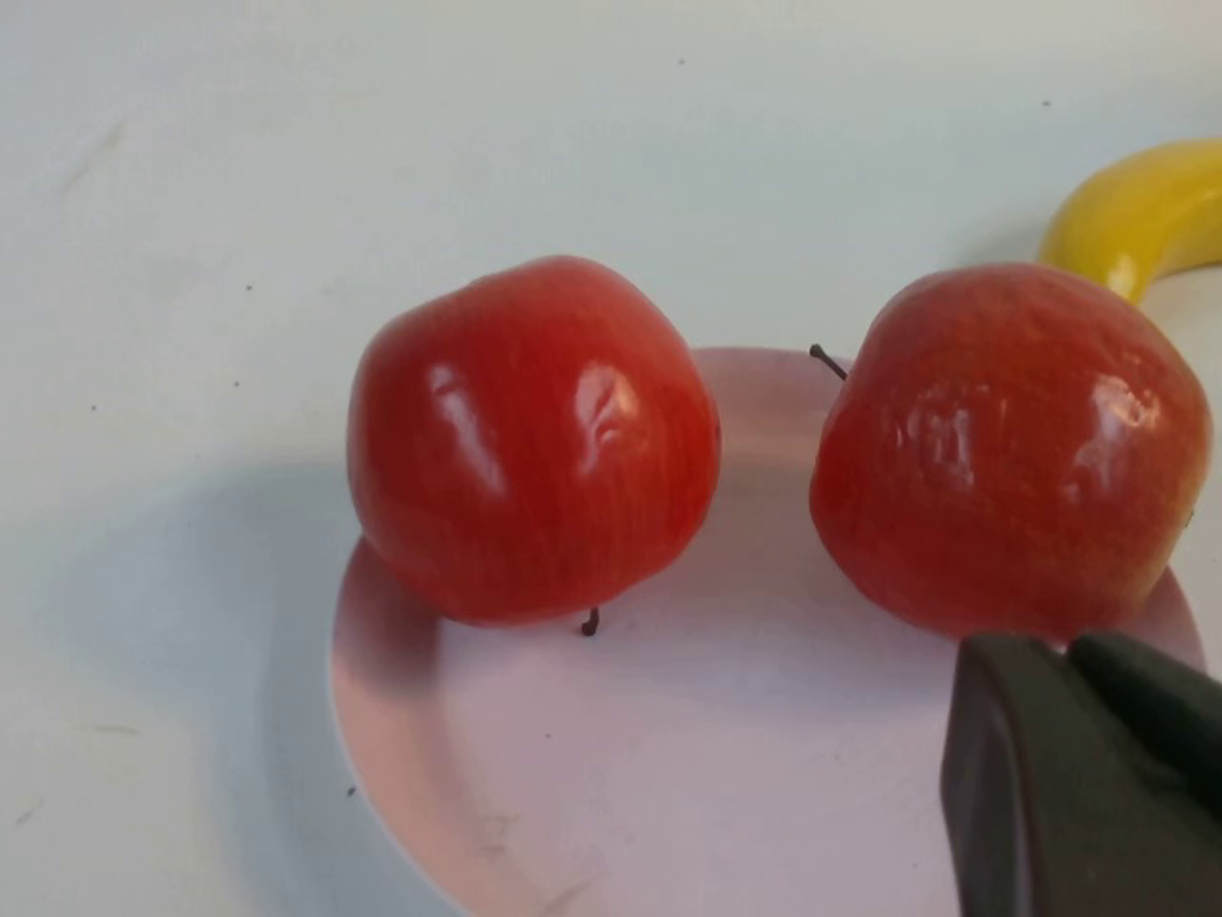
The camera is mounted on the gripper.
Question: Between the red apple @ x=1012, y=467 and the pink plate @ x=722, y=755, what's closest to the camera?
Answer: The red apple

Question: is the red apple @ x=1012, y=467 thinner than 3 cm across
Reply YES or NO.
Answer: NO

